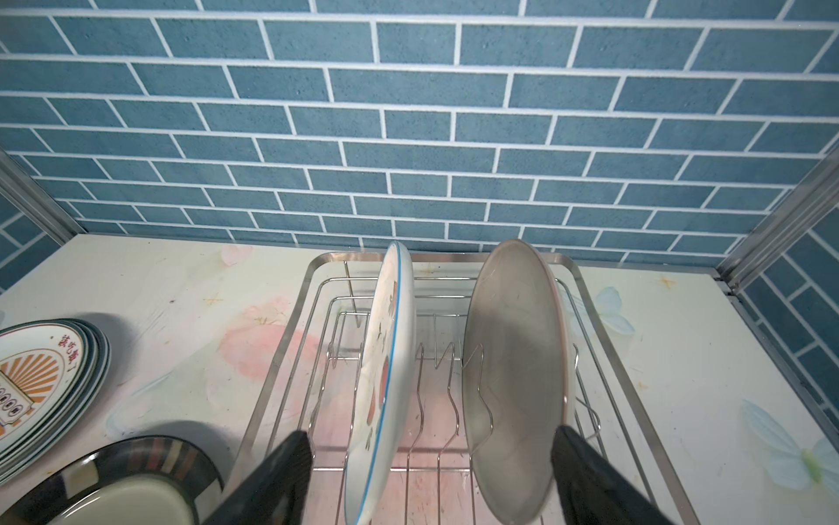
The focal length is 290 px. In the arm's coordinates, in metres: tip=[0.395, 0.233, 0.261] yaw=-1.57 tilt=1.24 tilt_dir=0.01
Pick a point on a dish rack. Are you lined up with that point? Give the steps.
Dish rack: at (307, 396)
Going straight down, the gripper lands: below the picture
Gap right in the picture ≈ -0.144 m
Gap up in the picture ≈ 0.122 m
Picture right, in the arm's axes = (cos(yaw), sin(yaw)) = (cos(-1.57), sin(-1.57)) = (0.001, -1.000)
Picture up, in the arm's axes = (-sin(yaw), cos(yaw)) = (1.000, 0.001)
Move = gap right · picture right + gap up · picture up = -0.144 · (0.001, -1.000) + 0.122 · (1.000, 0.001) = (0.122, 0.144) m
Target = tip + move = (0.395, 0.233) + (0.122, 0.144) = (0.517, 0.377) m
Length of the move = √(0.122² + 0.144²) = 0.189 m
Lined up (within 0.02 m)? 0.189 ≥ 0.02, so no
